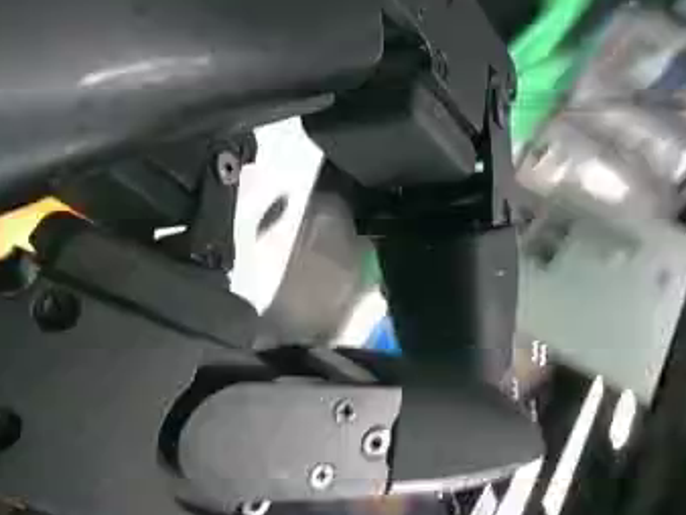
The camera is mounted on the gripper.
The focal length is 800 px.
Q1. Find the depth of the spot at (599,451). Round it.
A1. Roughly 418 cm.

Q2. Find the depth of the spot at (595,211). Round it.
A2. Roughly 151 cm.

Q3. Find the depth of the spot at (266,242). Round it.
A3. Roughly 77 cm.

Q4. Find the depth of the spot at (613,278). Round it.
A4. Roughly 141 cm.

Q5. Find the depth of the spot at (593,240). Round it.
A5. Roughly 147 cm.

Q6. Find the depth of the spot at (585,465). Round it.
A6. Roughly 415 cm.

